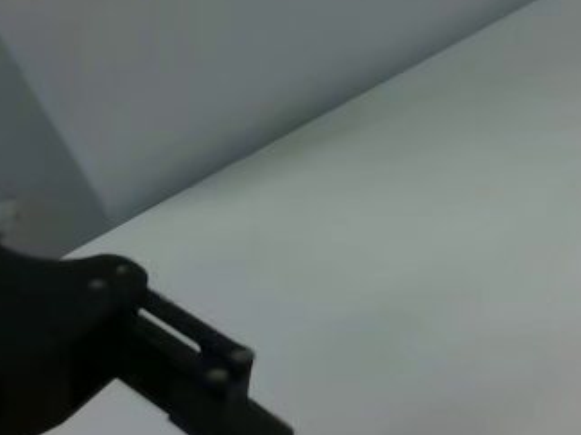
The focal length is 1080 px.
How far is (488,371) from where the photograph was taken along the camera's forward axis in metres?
0.454

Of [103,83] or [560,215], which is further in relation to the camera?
[103,83]

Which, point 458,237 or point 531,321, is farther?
point 458,237

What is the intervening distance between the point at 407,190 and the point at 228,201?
0.418 ft

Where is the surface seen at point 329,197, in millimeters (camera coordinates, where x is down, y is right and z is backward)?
(-11, 22, -623)

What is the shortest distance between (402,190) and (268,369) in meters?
0.138

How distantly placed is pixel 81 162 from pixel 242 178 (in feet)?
0.342

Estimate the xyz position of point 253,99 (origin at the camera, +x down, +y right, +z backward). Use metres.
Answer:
(-0.077, -0.024, -0.704)

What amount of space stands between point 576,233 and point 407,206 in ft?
0.340

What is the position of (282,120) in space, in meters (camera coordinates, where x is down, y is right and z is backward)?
(-0.064, -0.005, -0.716)

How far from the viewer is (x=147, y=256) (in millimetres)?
653

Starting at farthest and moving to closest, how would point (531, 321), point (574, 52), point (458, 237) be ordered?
1. point (574, 52)
2. point (458, 237)
3. point (531, 321)

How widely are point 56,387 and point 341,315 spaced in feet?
0.950

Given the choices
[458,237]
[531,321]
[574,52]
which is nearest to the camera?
[531,321]

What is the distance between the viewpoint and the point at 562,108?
23.53 inches

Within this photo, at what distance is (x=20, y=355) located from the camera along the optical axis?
238 mm

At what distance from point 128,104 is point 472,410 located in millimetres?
334

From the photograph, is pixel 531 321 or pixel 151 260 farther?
pixel 151 260

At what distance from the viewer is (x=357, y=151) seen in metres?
0.655

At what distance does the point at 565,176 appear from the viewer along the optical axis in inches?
21.40

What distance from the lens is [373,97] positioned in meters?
0.705

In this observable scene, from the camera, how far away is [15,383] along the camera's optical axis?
0.780 ft

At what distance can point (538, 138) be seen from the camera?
0.583 m
